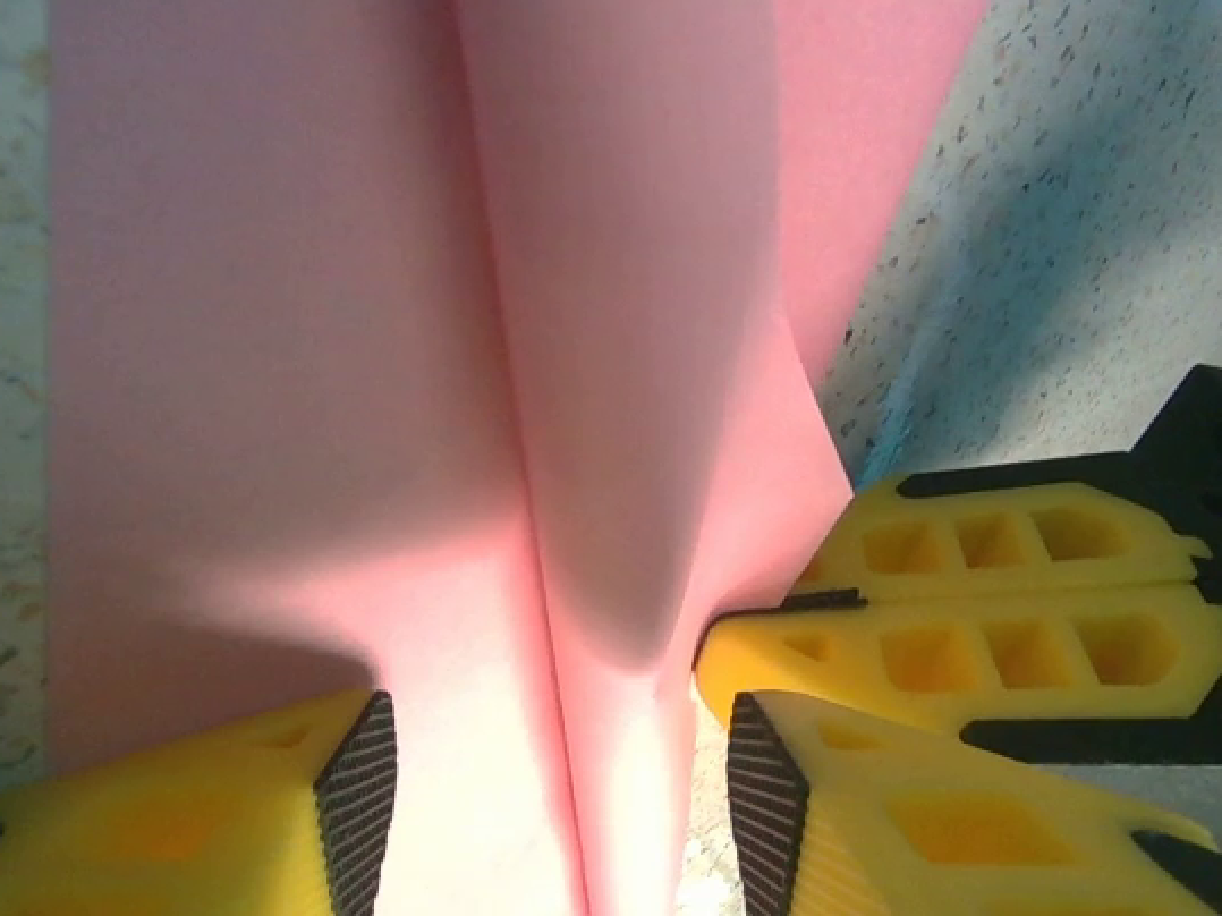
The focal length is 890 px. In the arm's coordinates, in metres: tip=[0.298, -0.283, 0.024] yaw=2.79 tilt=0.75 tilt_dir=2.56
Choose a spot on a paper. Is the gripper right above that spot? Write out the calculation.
Paper: at (427, 368)
Going straight down, the gripper lands at: (479, 653)
Gap right in the image: about -0.003 m
Gap up in the image: about 0.040 m
Image right, in the arm's axes = (cos(yaw), sin(yaw)) = (cos(2.79), sin(2.79)) = (-0.939, 0.344)
Image up, in the arm's axes = (-sin(yaw), cos(yaw)) = (-0.344, -0.939)
Move = gap right * image right + gap up * image up = -0.003 * (-0.939, 0.344) + 0.040 * (-0.344, -0.939) = (-0.011, -0.039) m
Goal = tip + move = (0.298, -0.283) + (-0.011, -0.039) = (0.287, -0.322) m
Length of the move = sqrt((-0.011)^2 + (-0.039)^2) = 0.041 m
Lined up (within 0.02 m)? 0.041 >= 0.02, so no
